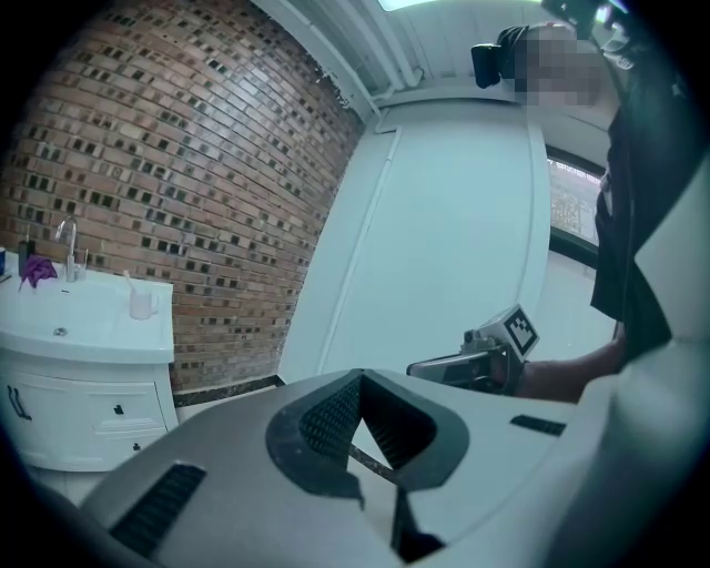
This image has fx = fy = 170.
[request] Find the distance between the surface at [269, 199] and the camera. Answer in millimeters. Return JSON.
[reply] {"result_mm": 850}
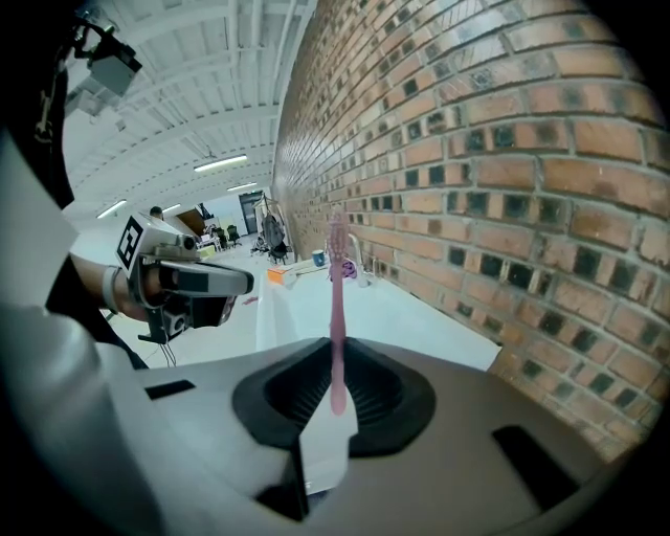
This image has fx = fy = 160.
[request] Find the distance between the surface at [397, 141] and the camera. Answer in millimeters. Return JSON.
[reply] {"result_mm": 358}
